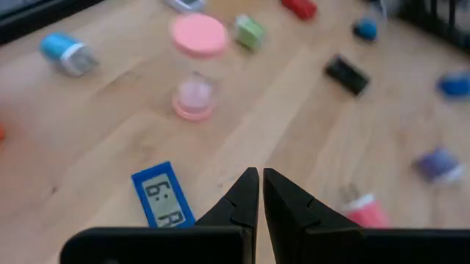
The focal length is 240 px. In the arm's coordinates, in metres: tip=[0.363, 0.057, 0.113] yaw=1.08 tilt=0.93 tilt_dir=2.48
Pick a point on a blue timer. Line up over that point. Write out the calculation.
Blue timer: pixel (163, 194)
Going straight down, the gripper lands at: (218, 227)
Error right in the picture ≈ -0.050 m
Error up in the picture ≈ 0.023 m
Picture right, in the arm's axes = (cos(yaw), sin(yaw)) = (cos(1.08), sin(1.08)) = (0.471, 0.882)
Picture up, in the arm's axes = (-sin(yaw), cos(yaw)) = (-0.882, 0.471)
Move = error right * picture right + error up * picture up = -0.050 * (0.471, 0.882) + 0.023 * (-0.882, 0.471) = (-0.044, -0.033) m
New position = tip + move = (0.363, 0.057) + (-0.044, -0.033) = (0.319, 0.024) m
Distance to move = sqrt((-0.044)^2 + (-0.033)^2) = 0.055 m
Lined up to begin with (within 0.02 m)? 0.055 >= 0.02, so no
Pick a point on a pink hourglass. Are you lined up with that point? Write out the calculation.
Pink hourglass: pixel (195, 66)
Going straight down, the gripper lands at: (218, 227)
Error right in the picture ≈ -0.037 m
Error up in the picture ≈ 0.186 m
Picture right, in the arm's axes = (cos(yaw), sin(yaw)) = (cos(1.08), sin(1.08)) = (0.471, 0.882)
Picture up, in the arm's axes = (-sin(yaw), cos(yaw)) = (-0.882, 0.471)
Move = error right * picture right + error up * picture up = -0.037 * (0.471, 0.882) + 0.186 * (-0.882, 0.471) = (-0.181, 0.055) m
New position = tip + move = (0.363, 0.057) + (-0.181, 0.055) = (0.182, 0.112) m
Distance to move = sqrt((-0.181)^2 + 0.055^2) = 0.189 m
Lined up (within 0.02 m)? 0.189 >= 0.02, so no
